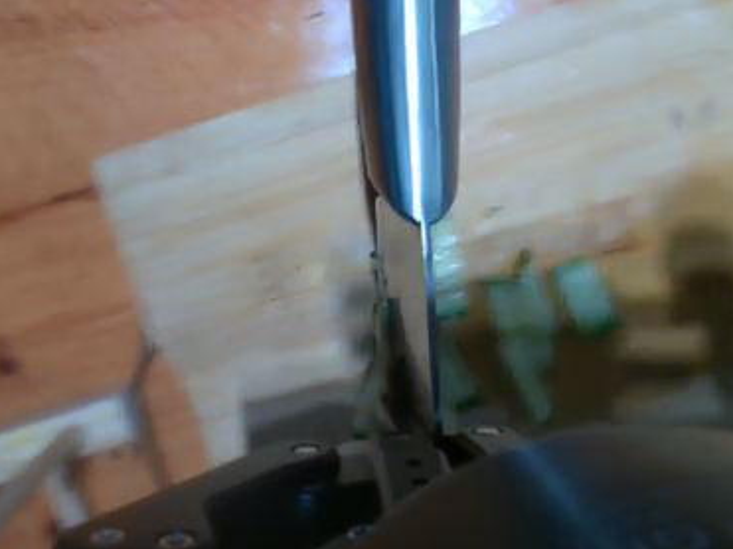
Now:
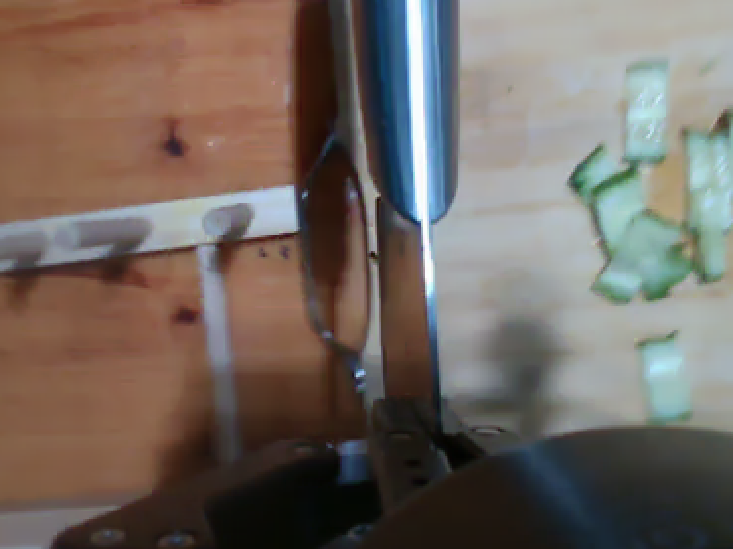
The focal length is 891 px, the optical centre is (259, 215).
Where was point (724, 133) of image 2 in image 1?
[523, 277]
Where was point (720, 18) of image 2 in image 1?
[500, 154]
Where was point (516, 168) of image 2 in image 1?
[321, 344]
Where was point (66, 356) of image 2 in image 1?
out of view
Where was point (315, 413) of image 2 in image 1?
out of view
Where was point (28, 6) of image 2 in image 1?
out of view
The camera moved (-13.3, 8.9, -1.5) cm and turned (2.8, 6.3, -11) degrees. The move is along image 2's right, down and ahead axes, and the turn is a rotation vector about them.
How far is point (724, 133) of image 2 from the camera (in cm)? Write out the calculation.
In image 1: (523, 277)
Lens distortion: small
Corrected for the turn = (523, 277) rotated by (-2.8, -6.3, 11) degrees = (401, 358)
Shift in x = 401 - 724 = -323 px
Pixels from centre = 401 - 259 = 142 px
Depth = (focal length * move right - pixels from centre * move ahead) / shift = (891 * (-13.3) - 142 * (-1.5)) / (-323) = (-11850.3 - (-213)) / (-323) = -11637.3 / (-323) = 36.0 cm
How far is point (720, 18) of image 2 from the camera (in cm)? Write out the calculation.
In image 1: (500, 154)
Lens distortion: small
Corrected for the turn = (500, 154) rotated by (-2.8, -6.3, 11) degrees = (401, 235)
Shift in x = 401 - 720 = -319 px
Pixels from centre = 401 - 259 = 142 px
Depth = (focal length * move right - pixels from centre * move ahead) / shift = (891 * (-13.3) - 142 * (-1.5)) / (-319) = (-11850.3 - (-213)) / (-319) = -11637.3 / (-319) = 36.5 cm
